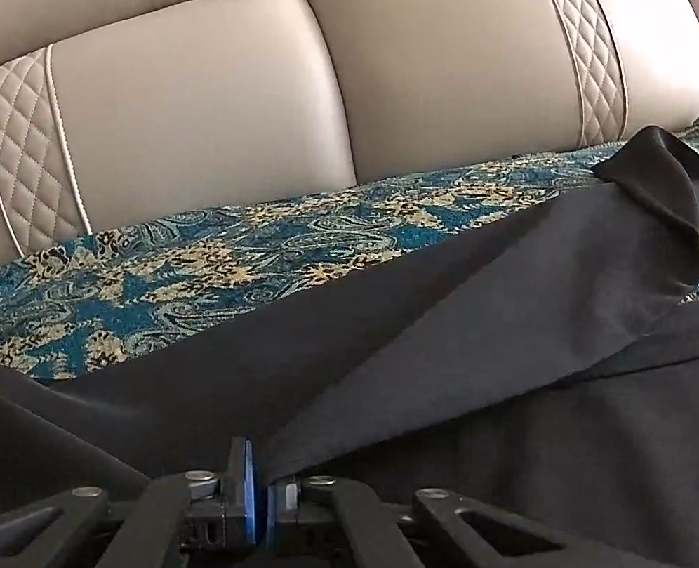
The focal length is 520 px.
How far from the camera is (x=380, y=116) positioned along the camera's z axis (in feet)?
1.82

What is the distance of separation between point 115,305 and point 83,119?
23.3cm

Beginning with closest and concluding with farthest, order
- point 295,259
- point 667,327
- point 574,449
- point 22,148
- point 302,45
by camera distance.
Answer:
1. point 574,449
2. point 667,327
3. point 295,259
4. point 22,148
5. point 302,45

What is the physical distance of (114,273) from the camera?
40.3cm

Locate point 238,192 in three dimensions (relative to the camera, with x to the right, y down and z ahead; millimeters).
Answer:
(-111, -95, 529)

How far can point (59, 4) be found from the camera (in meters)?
0.45

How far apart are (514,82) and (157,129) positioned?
39.7cm

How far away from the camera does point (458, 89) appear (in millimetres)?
555

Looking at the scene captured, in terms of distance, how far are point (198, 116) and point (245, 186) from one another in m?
0.09

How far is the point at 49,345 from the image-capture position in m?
0.32

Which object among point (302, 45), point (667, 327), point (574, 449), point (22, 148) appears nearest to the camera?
point (574, 449)

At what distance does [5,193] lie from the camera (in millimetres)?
451

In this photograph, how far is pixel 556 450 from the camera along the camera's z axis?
204mm

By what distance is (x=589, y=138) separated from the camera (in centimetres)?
60.2

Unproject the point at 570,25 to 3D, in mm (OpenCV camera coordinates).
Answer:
(289, -322, 563)

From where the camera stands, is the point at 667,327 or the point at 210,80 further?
the point at 210,80

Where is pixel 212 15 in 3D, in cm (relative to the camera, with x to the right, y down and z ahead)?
(-13.3, -28.7, 49.5)

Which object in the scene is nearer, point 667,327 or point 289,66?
point 667,327

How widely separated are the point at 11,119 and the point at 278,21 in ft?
0.98

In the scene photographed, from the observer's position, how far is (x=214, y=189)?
519 mm

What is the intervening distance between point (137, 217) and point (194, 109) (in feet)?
0.41

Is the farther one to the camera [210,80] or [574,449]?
[210,80]

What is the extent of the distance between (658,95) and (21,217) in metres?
0.81
